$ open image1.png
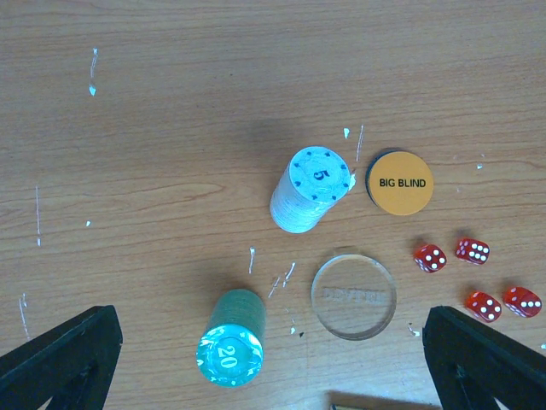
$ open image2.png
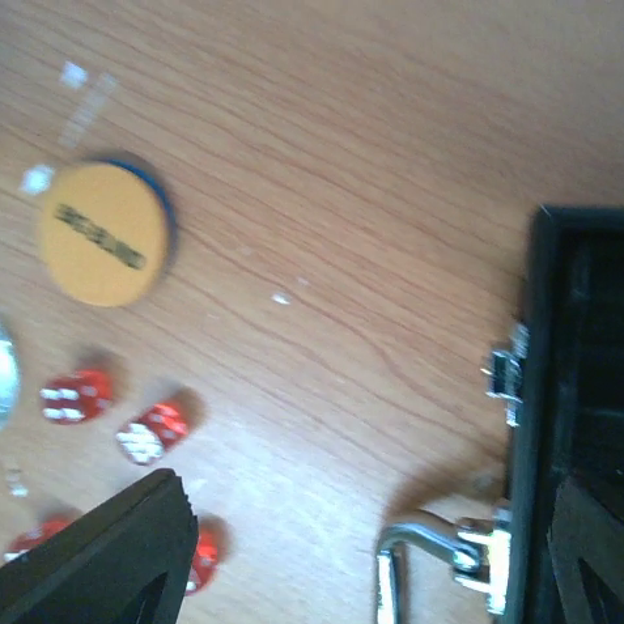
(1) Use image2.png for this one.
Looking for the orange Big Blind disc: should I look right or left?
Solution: left
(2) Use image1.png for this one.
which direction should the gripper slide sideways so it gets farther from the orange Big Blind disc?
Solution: left
